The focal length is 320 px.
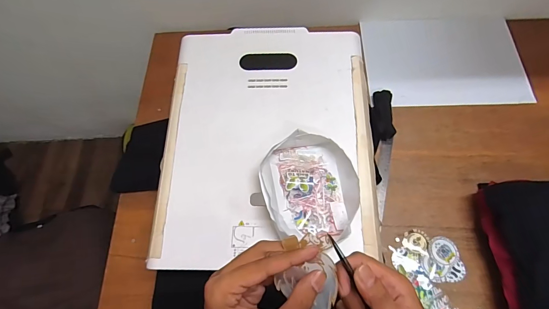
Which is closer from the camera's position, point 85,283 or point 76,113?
point 85,283

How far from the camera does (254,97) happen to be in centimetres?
65.2

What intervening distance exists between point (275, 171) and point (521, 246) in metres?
0.492

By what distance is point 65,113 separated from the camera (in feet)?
5.775

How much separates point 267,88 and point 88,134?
59.70 inches

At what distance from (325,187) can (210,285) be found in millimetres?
328

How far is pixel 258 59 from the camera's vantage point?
688mm

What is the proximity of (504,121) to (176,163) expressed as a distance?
2.568 ft

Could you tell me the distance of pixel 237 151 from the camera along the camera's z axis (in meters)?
0.612

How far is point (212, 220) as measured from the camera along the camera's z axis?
56.5 cm

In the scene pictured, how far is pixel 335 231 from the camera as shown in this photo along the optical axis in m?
0.537

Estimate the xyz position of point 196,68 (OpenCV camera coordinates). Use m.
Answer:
(-0.168, -0.185, 0.683)

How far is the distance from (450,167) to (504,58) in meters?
0.373

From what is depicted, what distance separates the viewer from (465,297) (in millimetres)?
639

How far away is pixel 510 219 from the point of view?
607 mm

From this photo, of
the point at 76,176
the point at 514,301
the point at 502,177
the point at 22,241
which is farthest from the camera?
the point at 76,176

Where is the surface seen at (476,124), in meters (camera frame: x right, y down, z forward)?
(0.501, -0.074, 0.776)

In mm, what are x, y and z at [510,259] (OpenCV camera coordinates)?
(448, 200, 593)

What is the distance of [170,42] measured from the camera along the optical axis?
3.127 ft

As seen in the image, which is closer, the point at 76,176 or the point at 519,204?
the point at 519,204

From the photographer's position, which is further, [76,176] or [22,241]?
[76,176]

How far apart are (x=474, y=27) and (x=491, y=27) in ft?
0.141

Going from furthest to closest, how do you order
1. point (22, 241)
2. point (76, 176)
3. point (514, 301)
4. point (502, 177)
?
point (76, 176)
point (22, 241)
point (502, 177)
point (514, 301)
